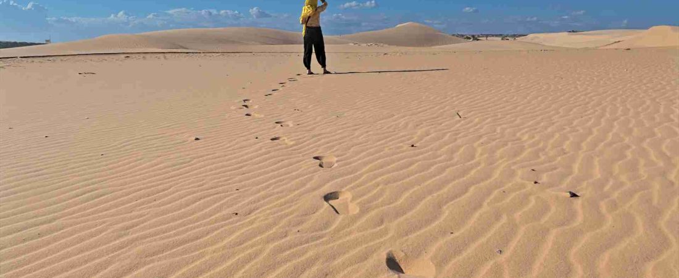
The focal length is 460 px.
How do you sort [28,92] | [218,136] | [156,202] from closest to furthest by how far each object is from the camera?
[156,202] → [218,136] → [28,92]

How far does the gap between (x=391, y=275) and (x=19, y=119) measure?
21.5 feet

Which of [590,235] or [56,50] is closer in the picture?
[590,235]

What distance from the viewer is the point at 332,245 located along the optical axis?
8.69ft

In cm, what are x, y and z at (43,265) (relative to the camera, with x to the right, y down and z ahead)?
(-161, 69, 251)

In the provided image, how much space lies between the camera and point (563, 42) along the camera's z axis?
220 ft

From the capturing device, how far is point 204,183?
370 cm

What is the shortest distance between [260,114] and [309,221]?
3.89 meters

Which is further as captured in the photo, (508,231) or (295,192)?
(295,192)

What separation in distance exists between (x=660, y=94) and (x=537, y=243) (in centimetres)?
653

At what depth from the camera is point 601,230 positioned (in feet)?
8.99

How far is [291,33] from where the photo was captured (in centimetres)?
5969

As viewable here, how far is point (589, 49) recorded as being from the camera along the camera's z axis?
25.7m

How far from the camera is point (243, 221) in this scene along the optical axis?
117 inches

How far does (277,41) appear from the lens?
170ft

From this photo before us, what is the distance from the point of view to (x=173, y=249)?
2.64 metres

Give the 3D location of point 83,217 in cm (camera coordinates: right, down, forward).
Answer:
(-172, 53, 309)

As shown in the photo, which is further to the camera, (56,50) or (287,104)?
(56,50)

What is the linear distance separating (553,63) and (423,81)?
646 cm

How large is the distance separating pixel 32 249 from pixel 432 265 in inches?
90.5

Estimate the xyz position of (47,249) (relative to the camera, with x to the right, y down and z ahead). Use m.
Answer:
(-1.69, 0.64, 2.67)

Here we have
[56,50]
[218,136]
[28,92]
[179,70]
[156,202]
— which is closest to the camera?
[156,202]

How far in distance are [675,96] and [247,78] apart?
9.05 meters
